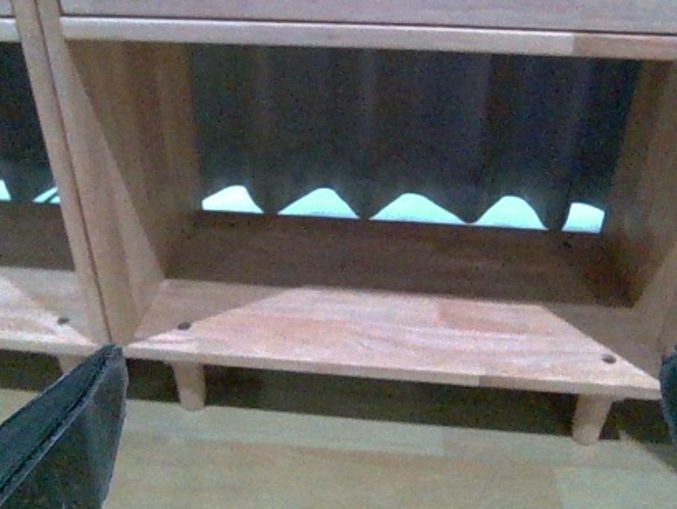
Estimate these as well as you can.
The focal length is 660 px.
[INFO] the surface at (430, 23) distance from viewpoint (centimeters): 47
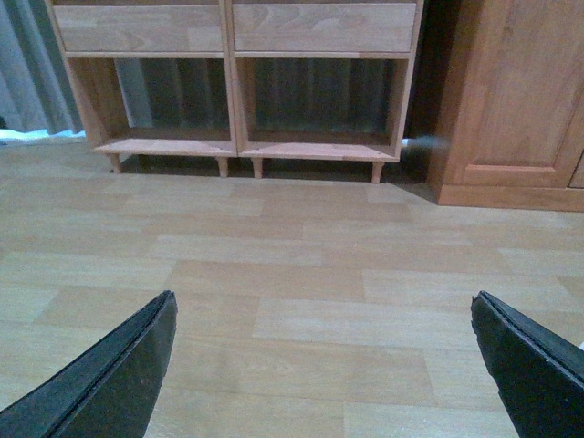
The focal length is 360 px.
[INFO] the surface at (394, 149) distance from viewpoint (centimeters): 133
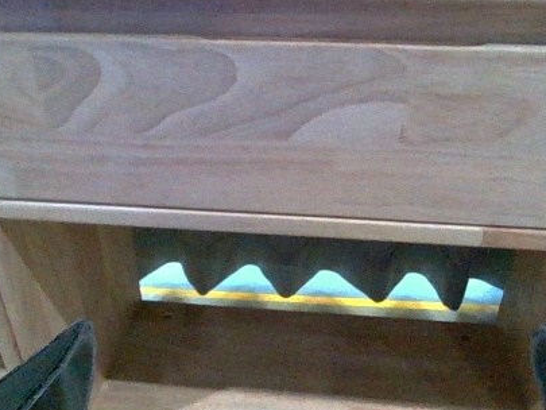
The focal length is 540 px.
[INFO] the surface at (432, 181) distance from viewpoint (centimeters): 39
